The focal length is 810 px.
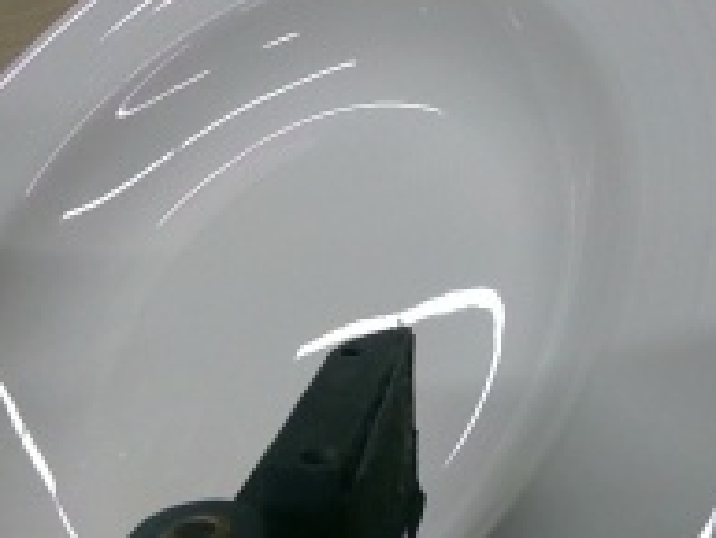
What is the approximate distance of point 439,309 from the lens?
142 mm

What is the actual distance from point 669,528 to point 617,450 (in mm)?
10

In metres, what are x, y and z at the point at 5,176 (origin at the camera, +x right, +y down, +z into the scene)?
(-0.079, -0.021, 0.207)

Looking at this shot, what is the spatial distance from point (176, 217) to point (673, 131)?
13.1 cm

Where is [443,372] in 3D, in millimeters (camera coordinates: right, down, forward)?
(14, 17, 132)

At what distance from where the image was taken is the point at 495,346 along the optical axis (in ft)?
0.42

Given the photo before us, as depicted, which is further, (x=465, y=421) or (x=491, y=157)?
(x=491, y=157)

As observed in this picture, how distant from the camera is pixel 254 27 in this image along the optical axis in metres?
0.19

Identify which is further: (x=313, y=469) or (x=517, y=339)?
(x=517, y=339)

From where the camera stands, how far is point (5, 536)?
0.17m

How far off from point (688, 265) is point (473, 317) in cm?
5.5

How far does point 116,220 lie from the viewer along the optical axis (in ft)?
0.66

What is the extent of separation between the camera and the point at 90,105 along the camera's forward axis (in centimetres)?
20.5

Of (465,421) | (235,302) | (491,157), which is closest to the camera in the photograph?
(465,421)

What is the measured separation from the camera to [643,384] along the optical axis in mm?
81

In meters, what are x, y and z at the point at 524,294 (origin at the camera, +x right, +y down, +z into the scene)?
(0.027, 0.004, 0.127)

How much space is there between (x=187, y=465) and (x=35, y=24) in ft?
1.61

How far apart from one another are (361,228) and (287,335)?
0.086ft

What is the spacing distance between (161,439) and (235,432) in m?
0.02

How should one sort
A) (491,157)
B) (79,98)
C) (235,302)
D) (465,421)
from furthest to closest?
(79,98)
(235,302)
(491,157)
(465,421)

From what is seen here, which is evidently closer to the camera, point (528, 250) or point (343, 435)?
point (343, 435)

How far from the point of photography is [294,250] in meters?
0.17

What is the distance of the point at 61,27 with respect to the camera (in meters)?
0.22
